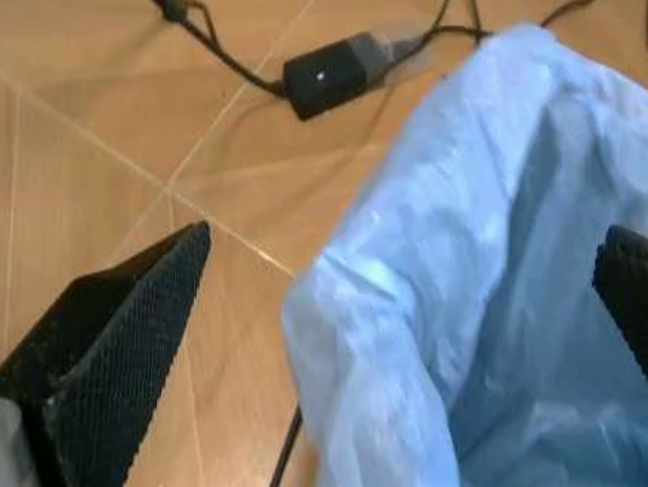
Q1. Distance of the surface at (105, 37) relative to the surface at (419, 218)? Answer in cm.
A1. About 53.5 centimeters

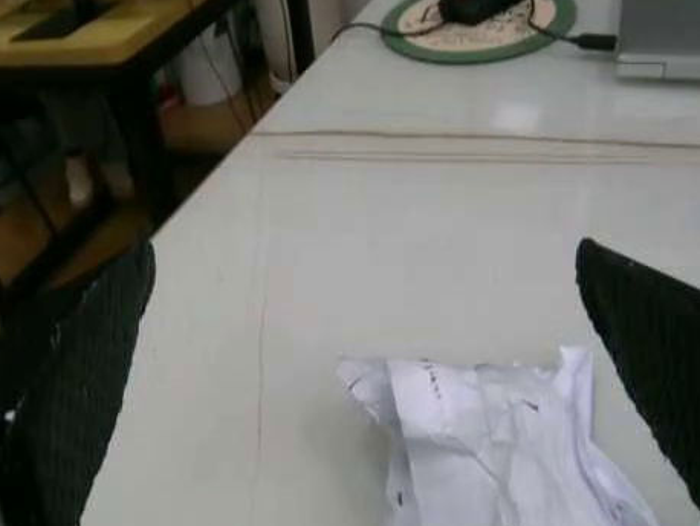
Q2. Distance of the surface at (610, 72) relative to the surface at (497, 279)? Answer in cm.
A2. About 23.0 centimeters

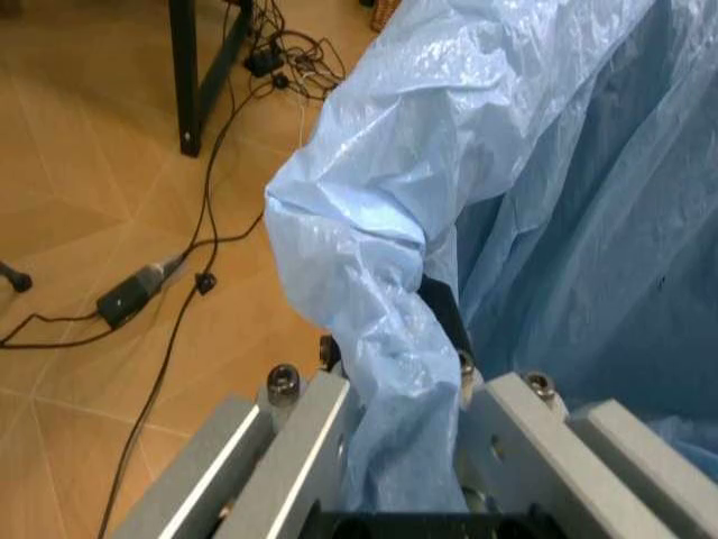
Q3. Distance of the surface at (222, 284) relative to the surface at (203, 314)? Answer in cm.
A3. About 8.1 centimeters

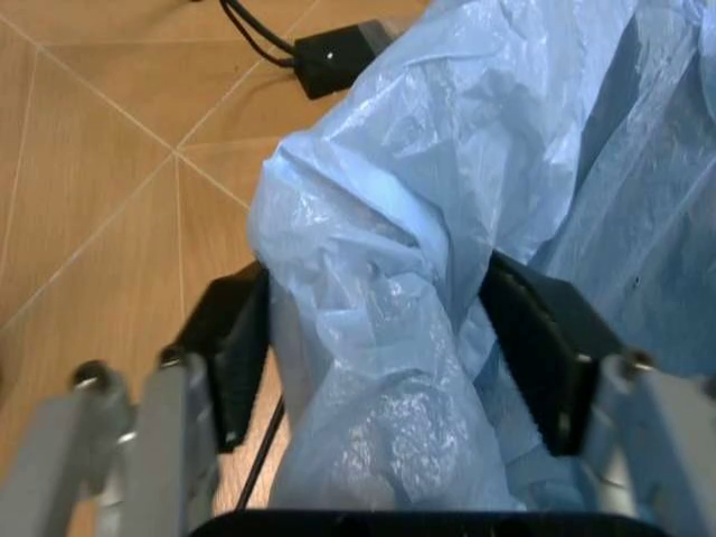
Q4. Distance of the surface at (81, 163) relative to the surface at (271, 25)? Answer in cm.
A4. About 24.0 centimeters

